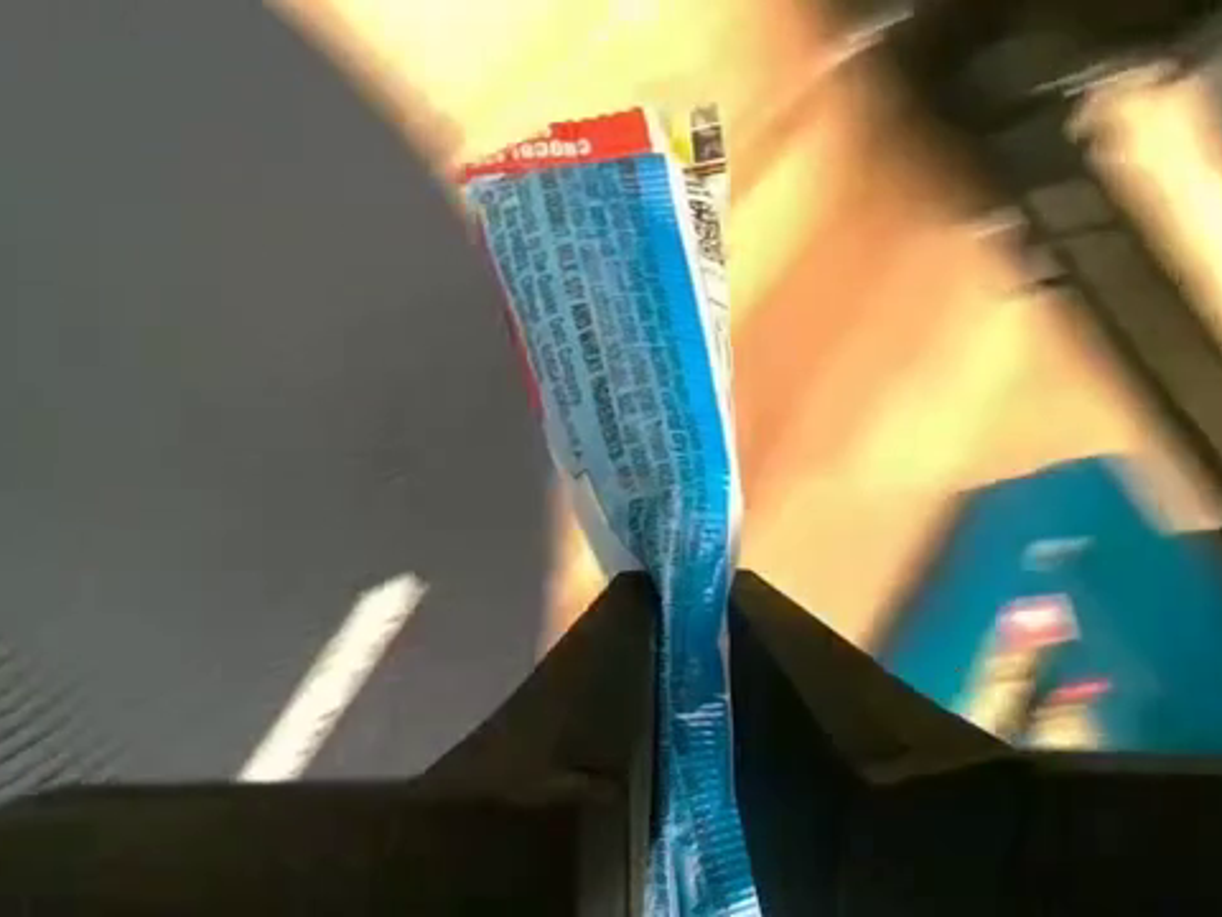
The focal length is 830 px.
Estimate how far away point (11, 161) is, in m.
0.216
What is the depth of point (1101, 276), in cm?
39.9
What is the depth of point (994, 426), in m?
0.375
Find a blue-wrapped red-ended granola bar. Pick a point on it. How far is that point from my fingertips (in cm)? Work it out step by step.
Where the fingertips would meet: pixel (681, 601), depth ~ 10.9 cm
Blue-wrapped red-ended granola bar: pixel (591, 205), depth ~ 10.6 cm
Forward = object depth - fingertip depth = 10.6 - 10.9 = -0.3 cm
Right of the fingertips ~ -1.2 cm
Down from the fingertips ~ -5.1 cm
Distance = sqrt(forward**2 + right**2 + down**2) = sqrt((-0.3)**2 + (-1.2)**2 + (-5.1)**2) = 5.2 cm
